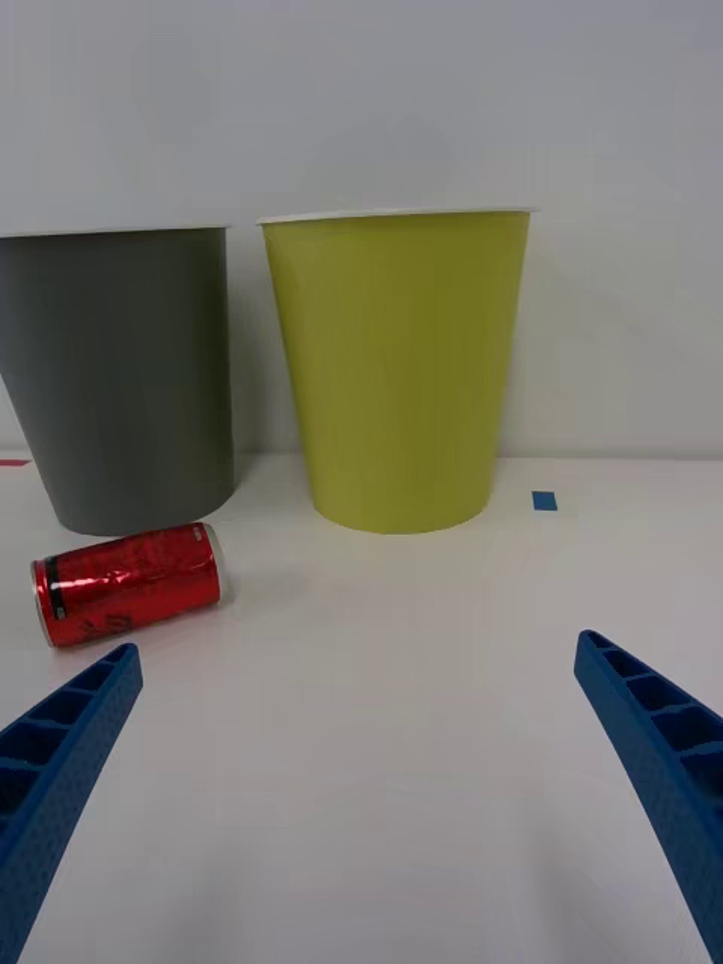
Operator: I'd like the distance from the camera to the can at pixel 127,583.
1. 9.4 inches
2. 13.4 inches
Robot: 2.
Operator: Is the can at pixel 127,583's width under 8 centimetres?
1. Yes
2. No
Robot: 1.
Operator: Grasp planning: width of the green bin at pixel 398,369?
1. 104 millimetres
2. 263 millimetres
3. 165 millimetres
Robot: 3.
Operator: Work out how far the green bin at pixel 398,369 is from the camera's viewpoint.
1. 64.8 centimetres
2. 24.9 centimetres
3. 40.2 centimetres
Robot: 3.
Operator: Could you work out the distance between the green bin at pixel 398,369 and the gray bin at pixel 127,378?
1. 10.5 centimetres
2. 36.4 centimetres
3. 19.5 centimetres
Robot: 3.
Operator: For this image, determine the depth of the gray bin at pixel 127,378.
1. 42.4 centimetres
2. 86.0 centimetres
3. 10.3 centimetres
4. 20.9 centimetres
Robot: 1.
